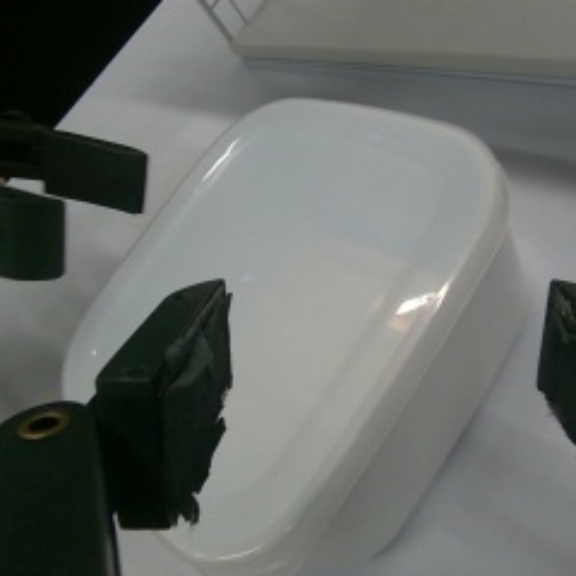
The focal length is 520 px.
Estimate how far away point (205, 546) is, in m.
0.11
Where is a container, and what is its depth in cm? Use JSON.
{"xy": [315, 298], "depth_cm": 13.2}
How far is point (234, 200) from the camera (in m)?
0.17
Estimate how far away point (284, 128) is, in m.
0.17
